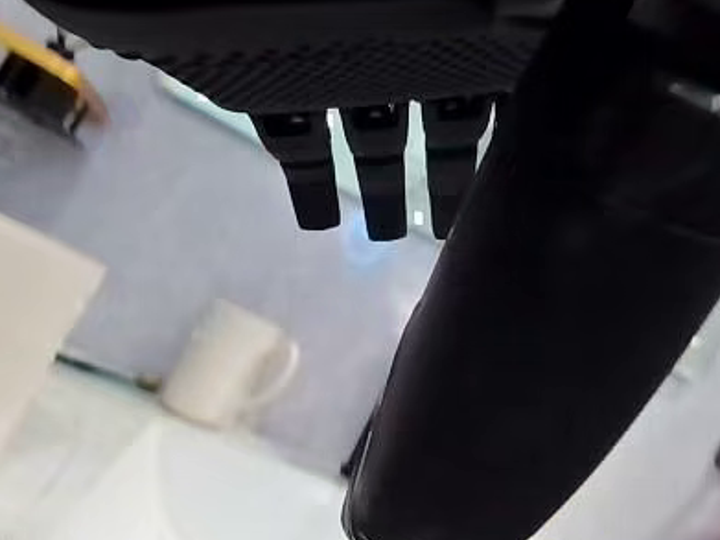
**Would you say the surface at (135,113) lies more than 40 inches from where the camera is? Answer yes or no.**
no

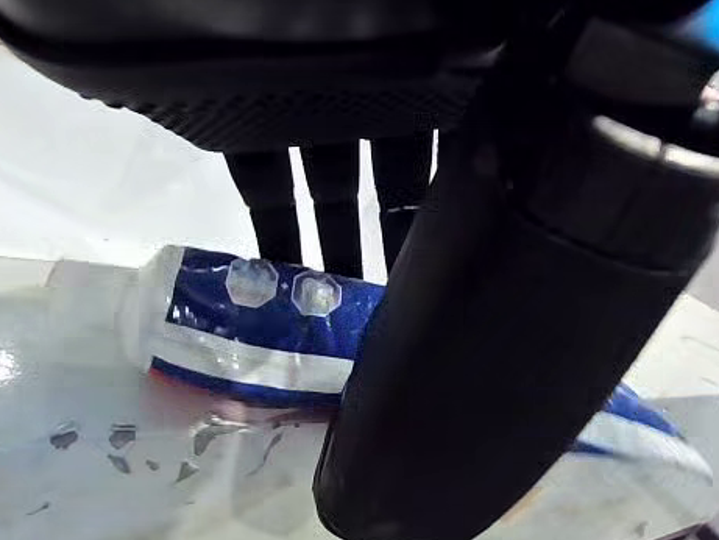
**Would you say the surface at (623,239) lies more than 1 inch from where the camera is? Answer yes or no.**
yes

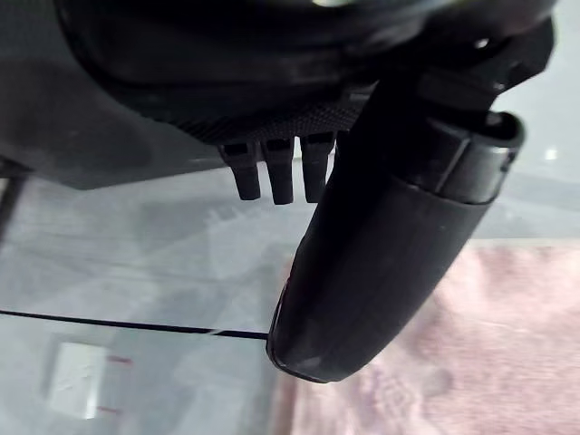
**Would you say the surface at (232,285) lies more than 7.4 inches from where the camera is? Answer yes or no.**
yes

